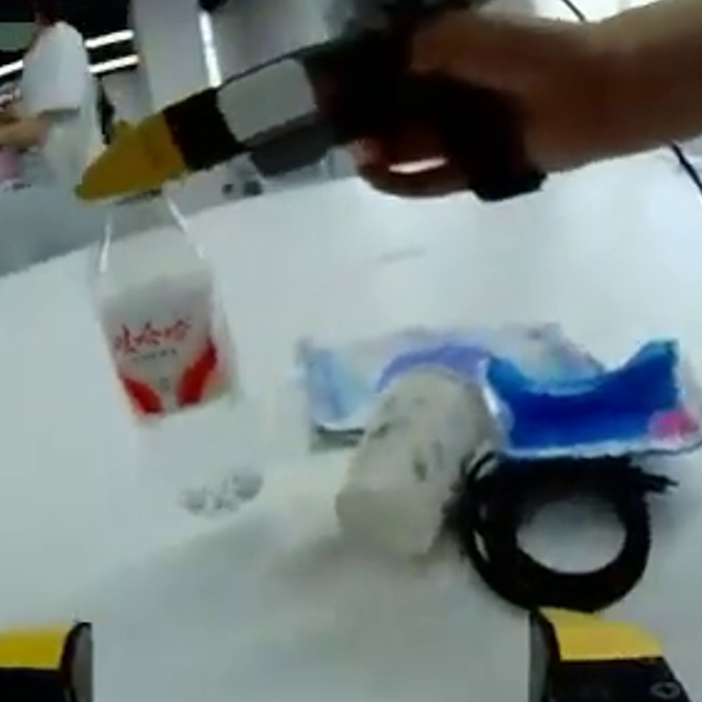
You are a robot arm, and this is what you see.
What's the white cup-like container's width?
0.052 m
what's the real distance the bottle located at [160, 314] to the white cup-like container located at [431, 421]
0.139 m
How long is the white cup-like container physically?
0.098 m
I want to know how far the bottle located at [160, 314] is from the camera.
0.206 m
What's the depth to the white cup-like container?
0.257 m
